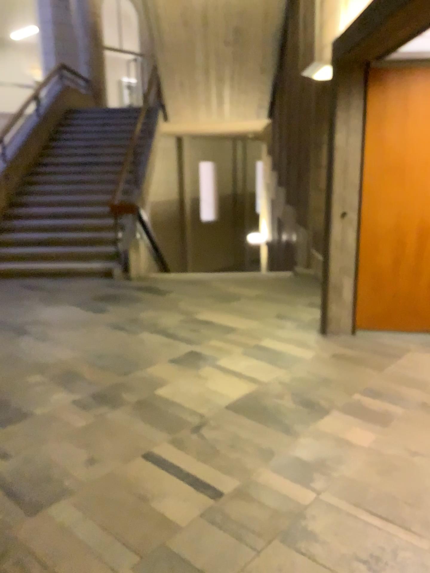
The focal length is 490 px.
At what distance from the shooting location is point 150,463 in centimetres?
230

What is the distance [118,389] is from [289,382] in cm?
108

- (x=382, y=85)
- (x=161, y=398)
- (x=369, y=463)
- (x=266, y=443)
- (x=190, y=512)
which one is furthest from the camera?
(x=382, y=85)

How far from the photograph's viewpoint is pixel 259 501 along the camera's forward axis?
80.4 inches

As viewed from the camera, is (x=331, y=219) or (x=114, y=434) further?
(x=331, y=219)

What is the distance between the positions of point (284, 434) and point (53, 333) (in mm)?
2341

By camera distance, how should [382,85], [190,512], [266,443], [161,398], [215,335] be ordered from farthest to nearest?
[215,335] > [382,85] > [161,398] > [266,443] > [190,512]

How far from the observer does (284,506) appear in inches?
79.1

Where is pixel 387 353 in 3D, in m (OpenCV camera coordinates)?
(1.27, 0.54, 3.57)

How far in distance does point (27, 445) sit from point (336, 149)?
286 cm

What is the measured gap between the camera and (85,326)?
4.23 meters

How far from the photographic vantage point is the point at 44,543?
182 cm

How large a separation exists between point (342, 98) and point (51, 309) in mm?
3238

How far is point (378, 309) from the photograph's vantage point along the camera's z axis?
3.89 m

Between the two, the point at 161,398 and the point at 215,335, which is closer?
the point at 161,398

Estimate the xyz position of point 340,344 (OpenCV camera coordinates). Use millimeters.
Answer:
(975, 498, 3756)

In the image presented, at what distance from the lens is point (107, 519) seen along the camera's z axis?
1927mm

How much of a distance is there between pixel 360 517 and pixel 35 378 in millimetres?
2213

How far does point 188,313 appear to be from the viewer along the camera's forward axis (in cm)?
462

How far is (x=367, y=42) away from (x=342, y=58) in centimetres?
36

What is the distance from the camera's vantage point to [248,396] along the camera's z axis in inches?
116

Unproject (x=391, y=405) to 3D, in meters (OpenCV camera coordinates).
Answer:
(1.03, 0.72, 2.81)

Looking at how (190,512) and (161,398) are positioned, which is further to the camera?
(161,398)
